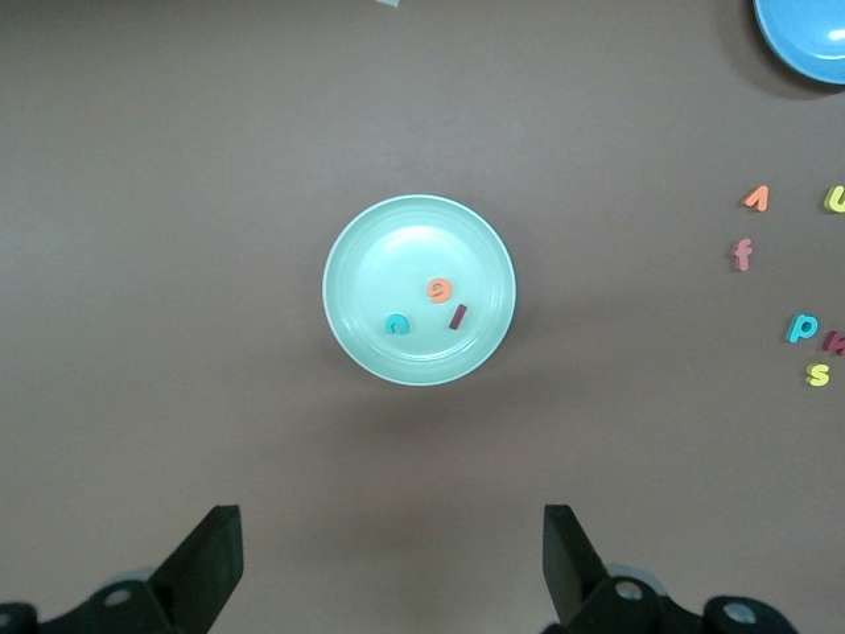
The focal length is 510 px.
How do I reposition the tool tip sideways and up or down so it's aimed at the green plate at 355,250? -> I'd say 64 millimetres left and 105 millimetres up.
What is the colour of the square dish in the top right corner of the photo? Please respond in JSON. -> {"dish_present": true, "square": false, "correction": "The dish in the top right corner has a rounded edge rather than a square one.", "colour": "blue"}
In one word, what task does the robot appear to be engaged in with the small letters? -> Sorting
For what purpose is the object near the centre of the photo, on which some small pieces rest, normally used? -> It is normally used for serving or holding food.
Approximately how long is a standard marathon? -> About 42 kilometres
